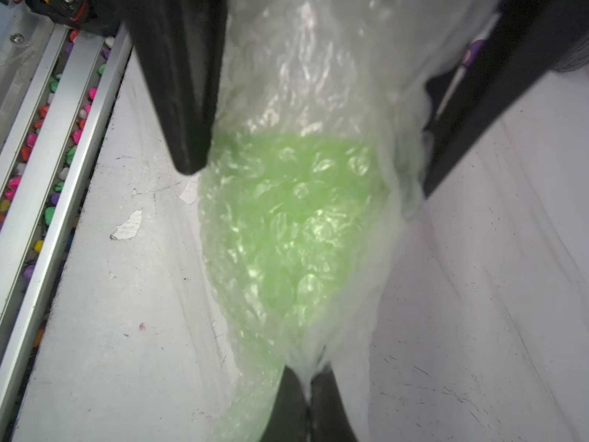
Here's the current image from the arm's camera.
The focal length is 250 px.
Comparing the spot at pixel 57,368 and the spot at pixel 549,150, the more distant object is the spot at pixel 549,150.
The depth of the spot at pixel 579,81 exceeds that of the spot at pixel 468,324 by 4.5 inches.
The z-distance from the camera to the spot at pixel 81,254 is 8.2 inches.
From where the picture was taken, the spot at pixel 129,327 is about 8.1 inches away.
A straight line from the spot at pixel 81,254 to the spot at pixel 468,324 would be 14.6 inches long.
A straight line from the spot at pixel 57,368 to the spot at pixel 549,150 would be 23.2 inches long.
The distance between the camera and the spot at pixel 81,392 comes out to 7.6 inches.
